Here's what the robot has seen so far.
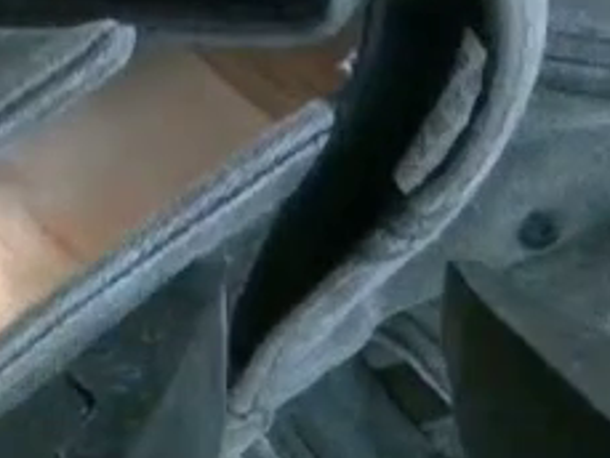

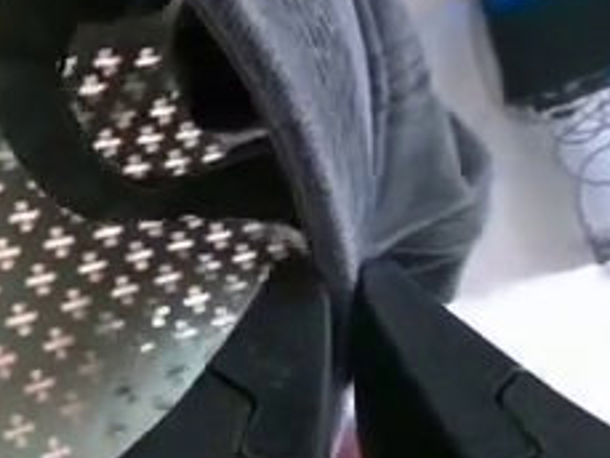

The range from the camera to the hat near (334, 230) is 10.0 centimeters.
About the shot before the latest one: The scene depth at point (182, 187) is 18.5 centimeters.
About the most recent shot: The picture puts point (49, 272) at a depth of 18.8 centimeters.
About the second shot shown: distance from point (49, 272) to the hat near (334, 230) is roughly 10.6 centimeters
